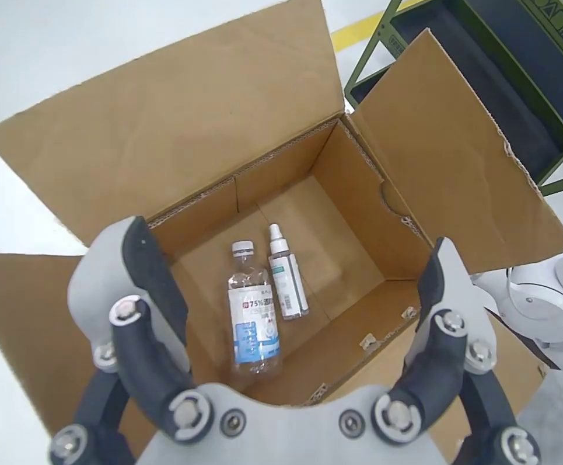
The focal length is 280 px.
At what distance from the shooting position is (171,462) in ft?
0.178

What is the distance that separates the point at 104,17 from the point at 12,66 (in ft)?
1.364

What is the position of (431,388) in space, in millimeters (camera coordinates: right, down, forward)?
(37, 39, 67)

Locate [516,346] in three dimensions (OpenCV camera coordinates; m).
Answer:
(0.241, 0.118, 0.266)

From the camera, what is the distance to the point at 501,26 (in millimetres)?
816

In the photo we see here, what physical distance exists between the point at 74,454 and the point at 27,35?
166.1cm

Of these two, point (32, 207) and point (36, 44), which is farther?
point (36, 44)

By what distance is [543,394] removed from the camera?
3.705 ft

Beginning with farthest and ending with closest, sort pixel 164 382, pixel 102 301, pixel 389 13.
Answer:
1. pixel 389 13
2. pixel 102 301
3. pixel 164 382

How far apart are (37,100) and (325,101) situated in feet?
4.201

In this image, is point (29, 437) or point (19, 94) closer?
point (29, 437)

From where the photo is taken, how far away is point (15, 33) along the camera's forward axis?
106.5 cm

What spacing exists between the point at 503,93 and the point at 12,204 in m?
1.272

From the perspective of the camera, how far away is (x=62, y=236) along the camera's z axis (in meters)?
0.404

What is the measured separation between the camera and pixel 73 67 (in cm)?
108.2

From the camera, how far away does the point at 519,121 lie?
0.825 meters

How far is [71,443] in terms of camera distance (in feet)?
0.217
